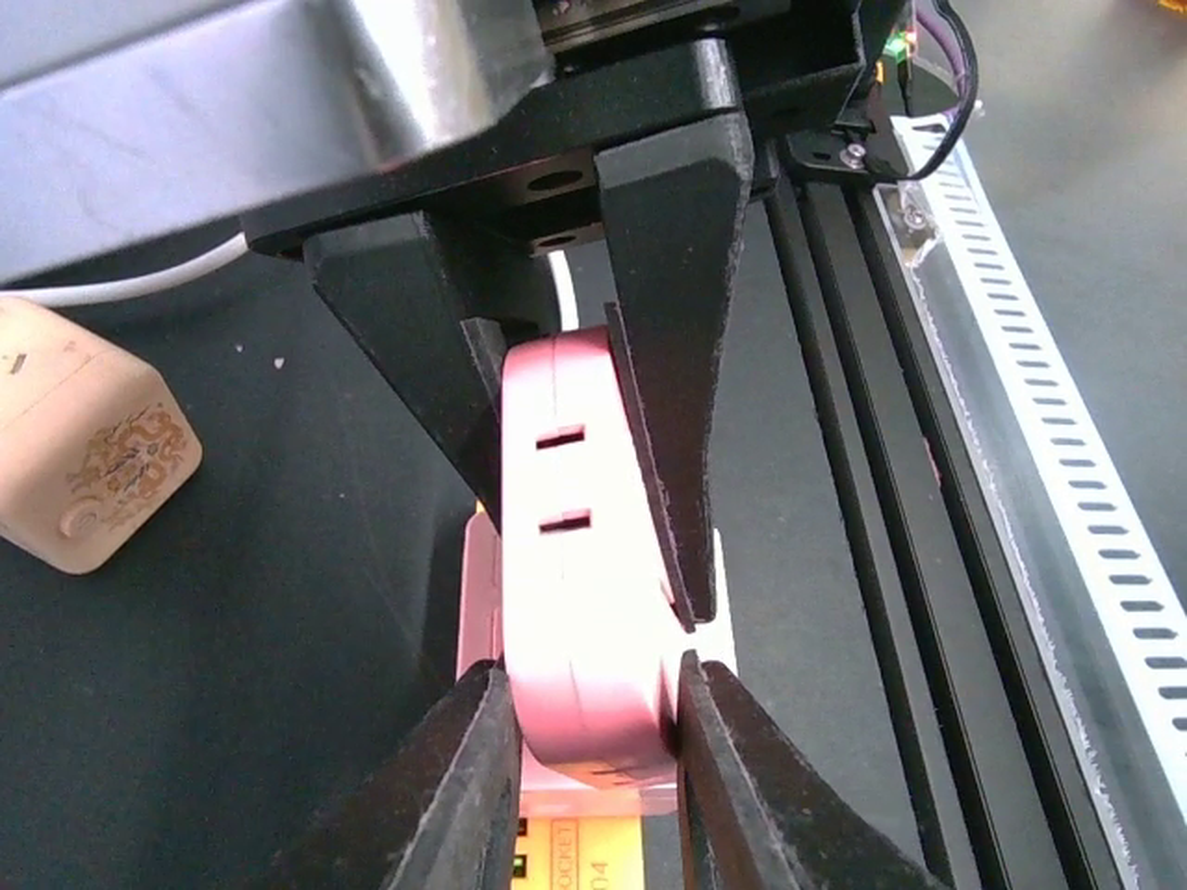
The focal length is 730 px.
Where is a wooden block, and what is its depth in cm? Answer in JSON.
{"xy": [84, 445], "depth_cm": 20.4}
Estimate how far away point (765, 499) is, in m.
0.288
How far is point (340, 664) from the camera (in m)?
0.230
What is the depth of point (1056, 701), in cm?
25.9
